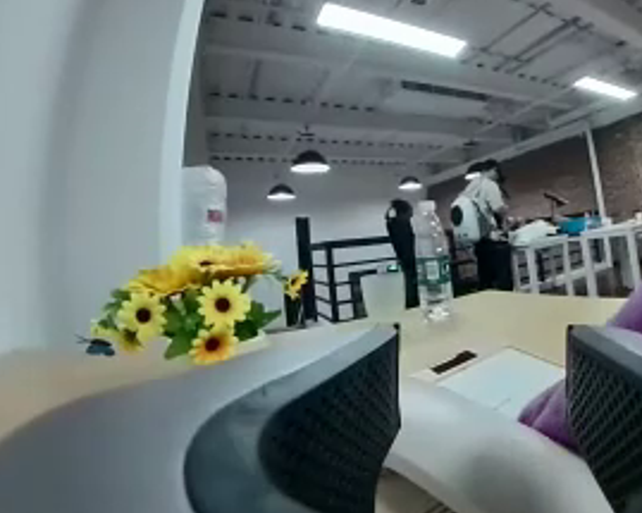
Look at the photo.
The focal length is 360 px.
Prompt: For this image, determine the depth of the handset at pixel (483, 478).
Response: Depth: 0.4 ft.

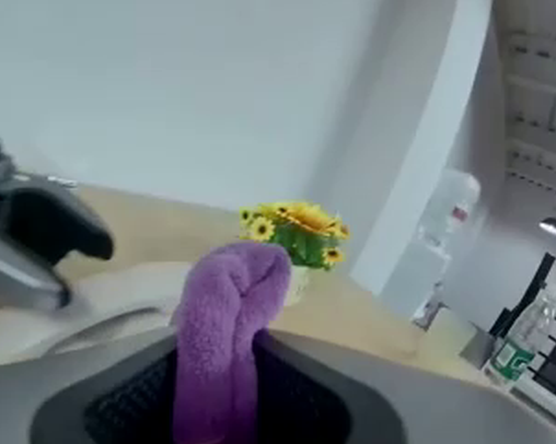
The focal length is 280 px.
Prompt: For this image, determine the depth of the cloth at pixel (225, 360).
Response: Depth: 0.3 ft.

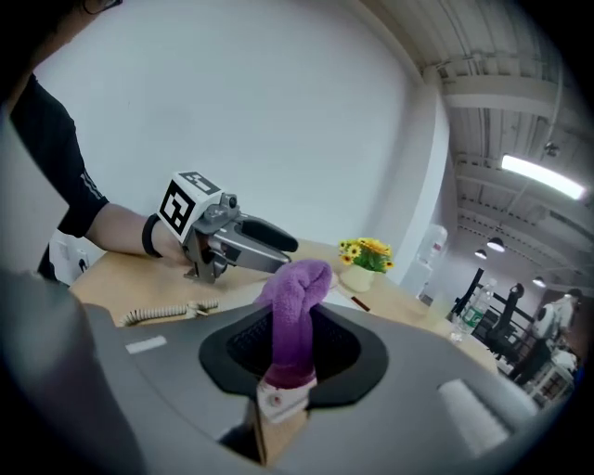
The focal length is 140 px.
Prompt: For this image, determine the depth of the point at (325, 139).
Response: Depth: 2.2 ft.

